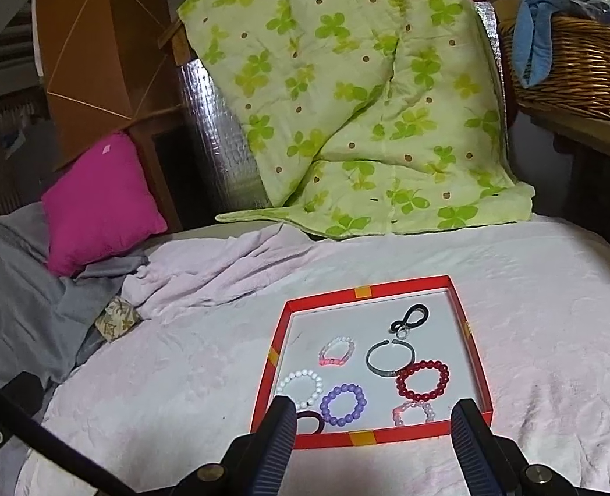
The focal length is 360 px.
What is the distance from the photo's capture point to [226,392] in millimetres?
476

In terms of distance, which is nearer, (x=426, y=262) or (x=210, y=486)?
(x=210, y=486)

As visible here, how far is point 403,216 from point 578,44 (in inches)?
22.59

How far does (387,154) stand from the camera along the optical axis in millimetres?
922

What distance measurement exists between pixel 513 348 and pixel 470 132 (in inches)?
27.24

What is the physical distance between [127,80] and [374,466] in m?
1.177

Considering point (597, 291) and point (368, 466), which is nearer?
point (368, 466)

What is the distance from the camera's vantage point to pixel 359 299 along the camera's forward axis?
0.562 meters

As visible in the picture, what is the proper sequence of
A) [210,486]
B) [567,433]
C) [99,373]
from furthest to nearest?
[99,373]
[567,433]
[210,486]

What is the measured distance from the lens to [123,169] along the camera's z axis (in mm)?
931

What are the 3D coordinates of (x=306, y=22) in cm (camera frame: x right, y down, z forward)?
(-2.8, -65.6, 88.9)

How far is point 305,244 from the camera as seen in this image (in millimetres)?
823

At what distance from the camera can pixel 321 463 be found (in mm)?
329

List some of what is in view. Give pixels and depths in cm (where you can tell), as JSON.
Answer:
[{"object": "purple bead bracelet", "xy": [343, 403]}, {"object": "pale-pink bed", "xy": [568, 342], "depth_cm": 36.7}, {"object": "red-rimmed tray", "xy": [271, 365], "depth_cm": 46.7}, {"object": "green clover-print quilt", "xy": [358, 74], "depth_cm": 91.0}]

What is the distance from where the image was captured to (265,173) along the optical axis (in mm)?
1070

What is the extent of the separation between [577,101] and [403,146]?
1.547ft

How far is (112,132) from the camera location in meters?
0.975

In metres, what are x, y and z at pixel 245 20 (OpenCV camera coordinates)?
(-0.217, -0.716, 0.947)
